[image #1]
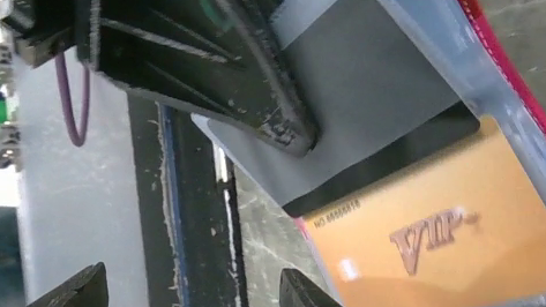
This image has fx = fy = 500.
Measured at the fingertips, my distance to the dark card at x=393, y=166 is 3.0 inches.
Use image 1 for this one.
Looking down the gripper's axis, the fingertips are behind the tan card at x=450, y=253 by 0.6 inches.
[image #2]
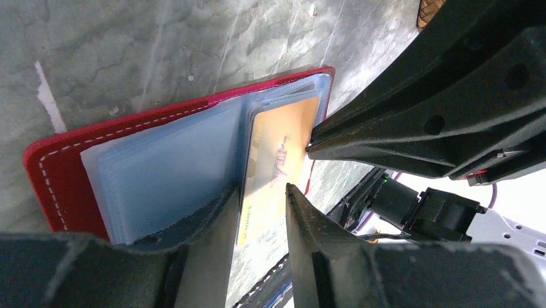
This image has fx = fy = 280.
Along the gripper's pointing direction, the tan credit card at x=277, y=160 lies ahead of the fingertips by 0.5 inches.
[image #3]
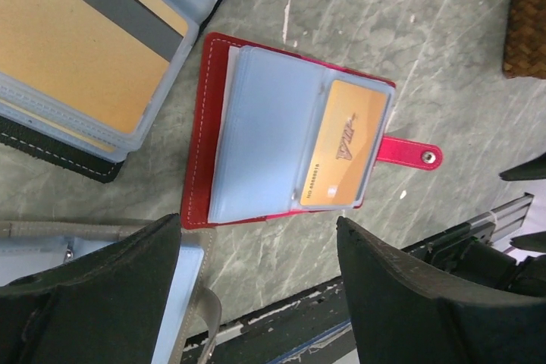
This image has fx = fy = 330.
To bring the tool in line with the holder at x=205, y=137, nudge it left.
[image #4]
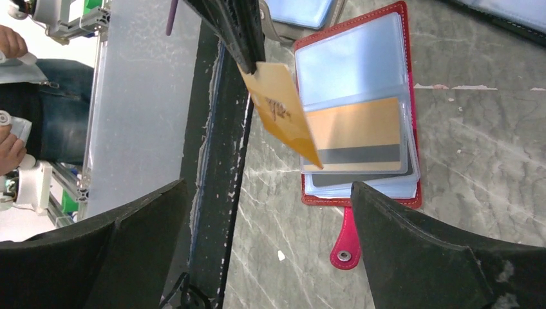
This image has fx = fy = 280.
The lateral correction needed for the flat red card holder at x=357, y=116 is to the right.
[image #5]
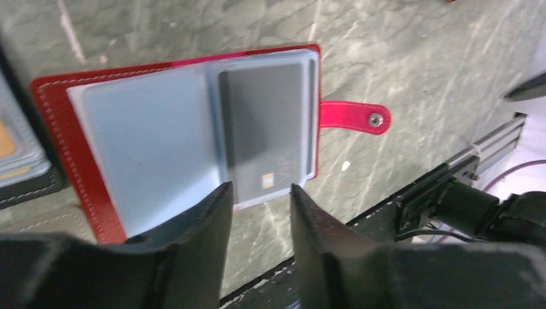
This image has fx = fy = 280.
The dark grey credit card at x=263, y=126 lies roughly 1.7 inches from the fingertips.
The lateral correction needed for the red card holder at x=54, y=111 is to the left.
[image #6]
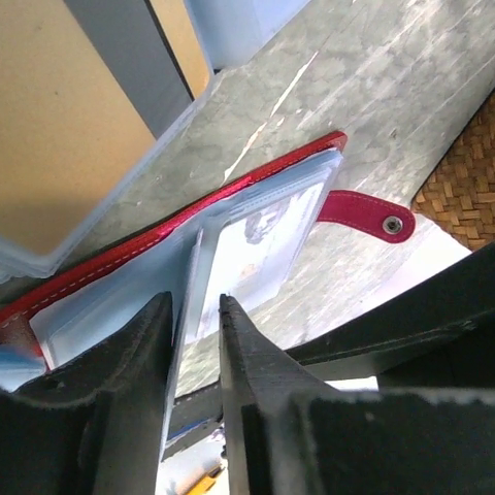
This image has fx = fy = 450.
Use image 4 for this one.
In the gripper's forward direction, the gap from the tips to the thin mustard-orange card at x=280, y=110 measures 1.1 inches.
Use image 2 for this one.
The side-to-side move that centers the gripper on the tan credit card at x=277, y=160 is 0.3 inches to the right.
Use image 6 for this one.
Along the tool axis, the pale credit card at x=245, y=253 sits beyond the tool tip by 1.3 inches.
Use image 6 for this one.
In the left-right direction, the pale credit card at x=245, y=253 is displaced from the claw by 0.7 inches to the right.
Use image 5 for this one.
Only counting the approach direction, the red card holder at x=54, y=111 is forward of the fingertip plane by 0.3 inches.
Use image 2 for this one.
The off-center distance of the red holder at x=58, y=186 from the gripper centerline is 2.2 inches to the left.
